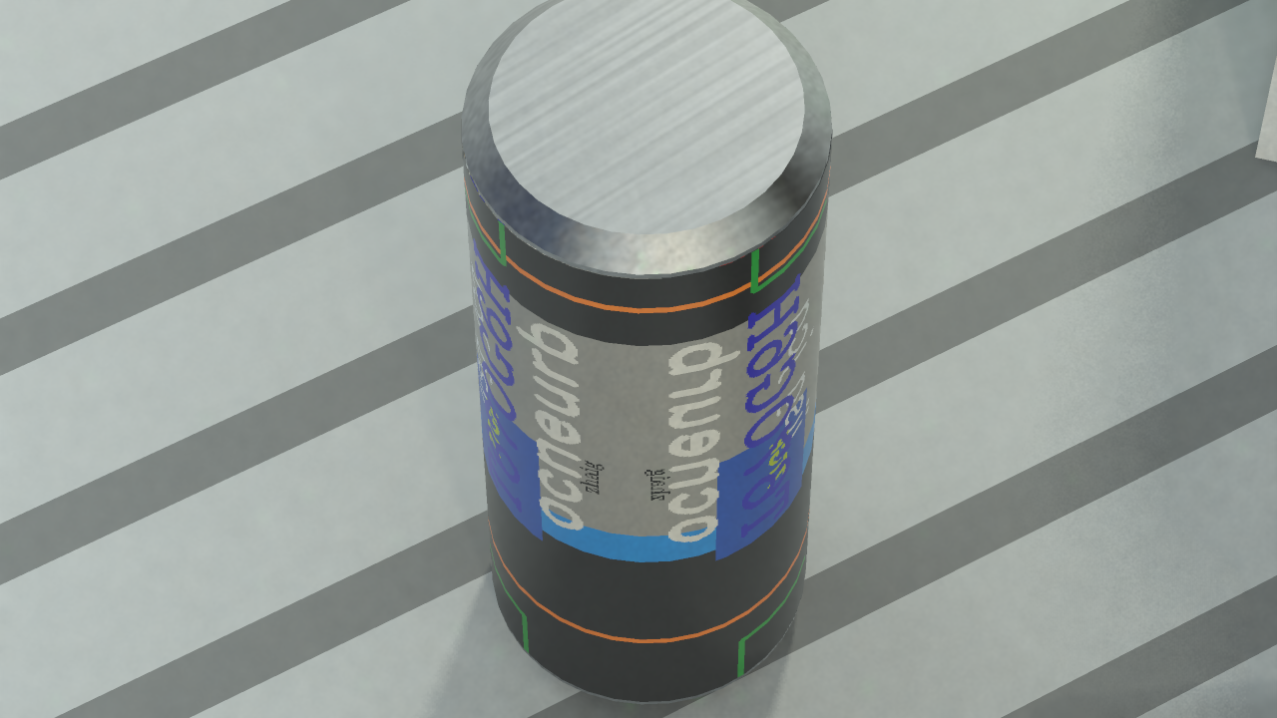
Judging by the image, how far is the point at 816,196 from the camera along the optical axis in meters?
0.56

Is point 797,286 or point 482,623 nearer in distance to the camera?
point 797,286

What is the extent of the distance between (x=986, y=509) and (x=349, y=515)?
0.11 metres

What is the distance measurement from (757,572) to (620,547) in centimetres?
2.9

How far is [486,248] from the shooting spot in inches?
22.38

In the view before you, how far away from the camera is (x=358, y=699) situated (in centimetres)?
66.1

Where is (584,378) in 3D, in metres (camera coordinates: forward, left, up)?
(0.575, 0.008, -0.003)

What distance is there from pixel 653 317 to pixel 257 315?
6.31 inches

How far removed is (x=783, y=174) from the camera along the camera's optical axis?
1.821 ft

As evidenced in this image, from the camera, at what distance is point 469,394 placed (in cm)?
69.4

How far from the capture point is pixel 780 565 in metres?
0.64

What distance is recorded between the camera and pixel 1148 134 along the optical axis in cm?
72.5

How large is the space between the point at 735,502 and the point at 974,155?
0.14 metres

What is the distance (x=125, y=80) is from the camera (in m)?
0.73

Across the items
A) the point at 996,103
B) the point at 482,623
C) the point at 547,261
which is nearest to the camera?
the point at 547,261

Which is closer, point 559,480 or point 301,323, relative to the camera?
point 559,480

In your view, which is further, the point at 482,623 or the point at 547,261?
the point at 482,623

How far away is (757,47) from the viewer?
22.32 inches

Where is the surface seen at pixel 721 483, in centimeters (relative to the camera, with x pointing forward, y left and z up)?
(60.1, -1.3, -1.9)

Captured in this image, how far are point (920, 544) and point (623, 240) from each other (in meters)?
0.14

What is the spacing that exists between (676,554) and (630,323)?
66 mm

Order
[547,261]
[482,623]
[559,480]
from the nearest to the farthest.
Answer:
[547,261], [559,480], [482,623]

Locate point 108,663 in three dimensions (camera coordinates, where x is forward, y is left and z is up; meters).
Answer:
(0.665, 0.089, -0.051)
